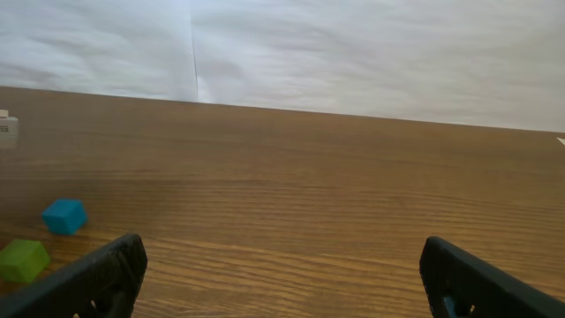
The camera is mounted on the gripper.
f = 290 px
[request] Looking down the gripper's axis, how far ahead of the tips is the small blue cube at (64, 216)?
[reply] About 16.3 centimeters.
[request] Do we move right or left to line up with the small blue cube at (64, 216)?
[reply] Left.
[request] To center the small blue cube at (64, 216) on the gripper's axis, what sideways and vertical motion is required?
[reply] 23.3 centimeters left, 12.2 centimeters down.
